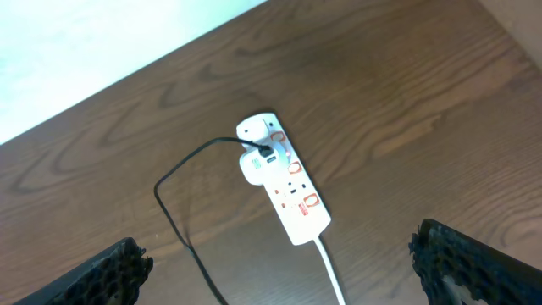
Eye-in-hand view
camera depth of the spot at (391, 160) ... 415 millimetres
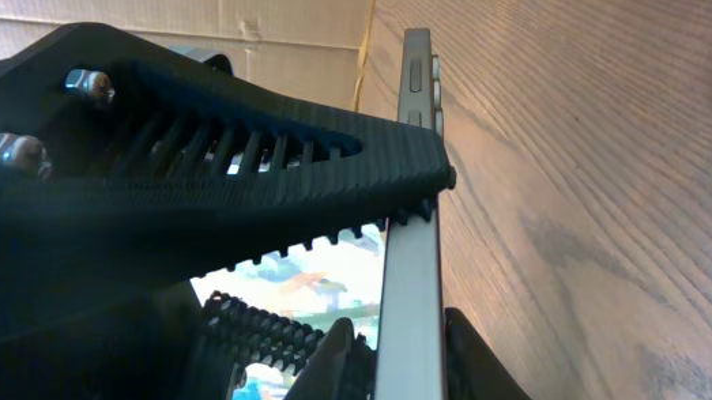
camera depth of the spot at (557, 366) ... 274 millimetres
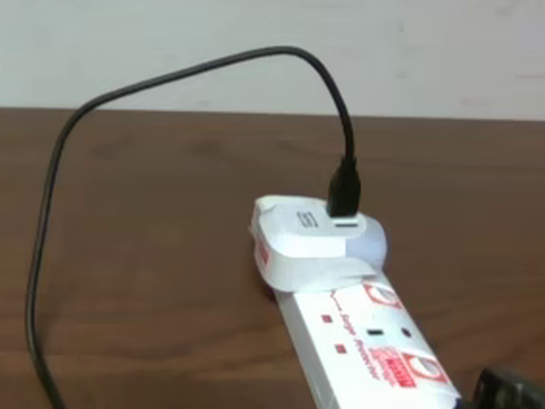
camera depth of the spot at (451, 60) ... 662 millimetres
